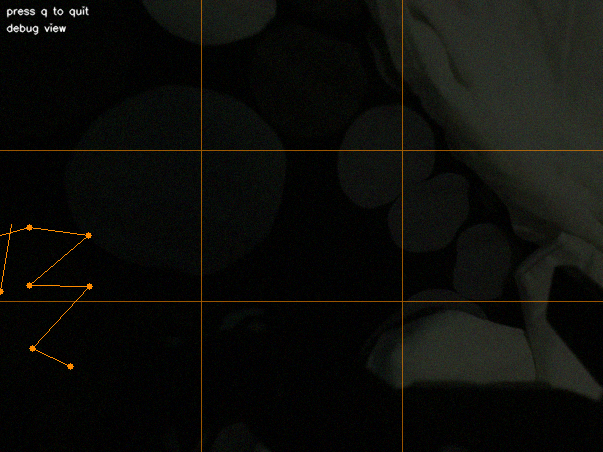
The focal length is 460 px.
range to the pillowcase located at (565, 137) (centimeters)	25.0
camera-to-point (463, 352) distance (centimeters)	23.6
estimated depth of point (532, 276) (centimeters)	26.0
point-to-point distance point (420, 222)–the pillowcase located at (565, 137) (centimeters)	9.5
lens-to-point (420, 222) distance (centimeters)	25.0
